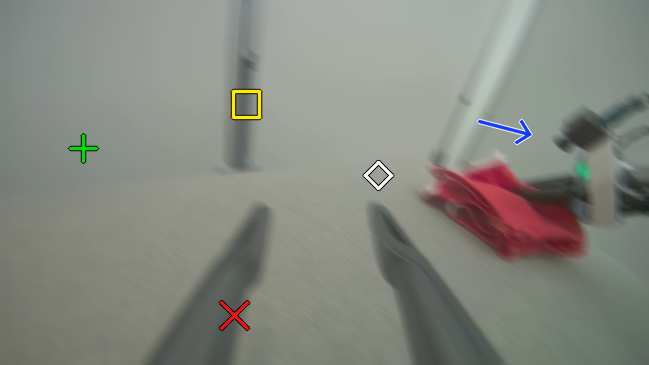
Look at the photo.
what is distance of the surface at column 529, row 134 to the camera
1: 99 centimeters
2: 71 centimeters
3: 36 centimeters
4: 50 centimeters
1
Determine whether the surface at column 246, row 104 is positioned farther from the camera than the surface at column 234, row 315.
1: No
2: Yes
2
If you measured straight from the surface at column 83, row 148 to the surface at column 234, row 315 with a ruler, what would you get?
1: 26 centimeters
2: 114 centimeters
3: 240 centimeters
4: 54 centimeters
4
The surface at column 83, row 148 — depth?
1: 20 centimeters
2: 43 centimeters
2
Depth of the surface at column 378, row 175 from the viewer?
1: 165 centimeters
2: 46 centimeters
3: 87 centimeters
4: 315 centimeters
2
